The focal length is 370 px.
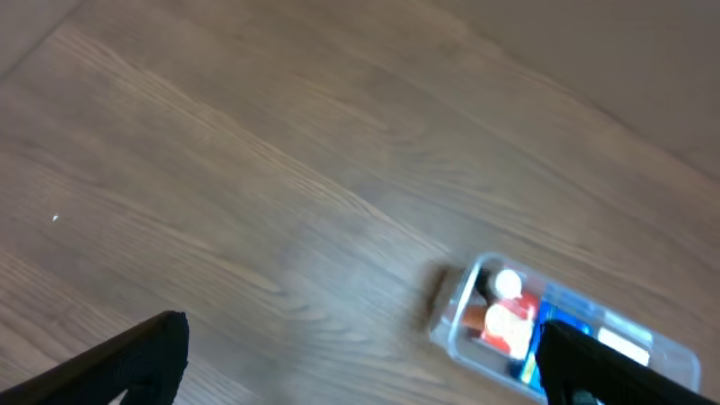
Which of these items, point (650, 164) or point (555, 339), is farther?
point (650, 164)

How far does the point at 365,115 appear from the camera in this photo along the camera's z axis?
0.56m

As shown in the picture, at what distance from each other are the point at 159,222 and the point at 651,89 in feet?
2.45

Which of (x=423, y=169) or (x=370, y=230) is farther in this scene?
(x=423, y=169)

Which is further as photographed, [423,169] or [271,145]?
[423,169]

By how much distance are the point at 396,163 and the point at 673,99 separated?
0.44 metres

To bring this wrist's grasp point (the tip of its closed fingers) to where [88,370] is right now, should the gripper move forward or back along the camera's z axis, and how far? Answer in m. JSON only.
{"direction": "back", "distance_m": 0.032}

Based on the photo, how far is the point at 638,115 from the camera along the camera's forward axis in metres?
0.61

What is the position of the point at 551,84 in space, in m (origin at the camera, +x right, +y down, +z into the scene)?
(0.332, -0.209, 0.636)

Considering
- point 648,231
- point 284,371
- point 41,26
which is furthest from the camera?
point 648,231

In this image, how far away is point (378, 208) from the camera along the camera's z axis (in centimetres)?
52.7

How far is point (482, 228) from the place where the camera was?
0.55 m

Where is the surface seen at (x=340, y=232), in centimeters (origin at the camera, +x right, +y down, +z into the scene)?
(-3.0, 3.9, 50.9)

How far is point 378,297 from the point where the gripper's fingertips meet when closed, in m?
0.41

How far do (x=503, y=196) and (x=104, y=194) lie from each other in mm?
560

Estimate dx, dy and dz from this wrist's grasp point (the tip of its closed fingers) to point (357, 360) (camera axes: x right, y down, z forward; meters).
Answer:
(-0.006, 0.170, 0.380)

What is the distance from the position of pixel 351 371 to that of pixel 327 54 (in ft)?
1.51

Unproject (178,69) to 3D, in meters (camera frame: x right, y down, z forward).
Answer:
(-0.263, -0.192, 0.518)

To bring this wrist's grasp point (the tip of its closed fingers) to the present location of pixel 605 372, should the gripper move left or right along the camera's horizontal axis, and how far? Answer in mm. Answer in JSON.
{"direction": "right", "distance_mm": 48}

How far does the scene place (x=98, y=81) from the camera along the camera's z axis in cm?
49.3

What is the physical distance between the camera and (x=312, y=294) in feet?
1.58

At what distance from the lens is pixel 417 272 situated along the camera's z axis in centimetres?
51.6

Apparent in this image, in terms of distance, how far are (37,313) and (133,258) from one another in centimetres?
11.4

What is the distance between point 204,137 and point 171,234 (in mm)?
138

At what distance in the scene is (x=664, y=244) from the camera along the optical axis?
23.87 inches

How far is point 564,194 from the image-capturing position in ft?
1.94

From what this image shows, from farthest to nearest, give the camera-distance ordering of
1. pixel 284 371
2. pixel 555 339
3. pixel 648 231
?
pixel 648 231
pixel 284 371
pixel 555 339
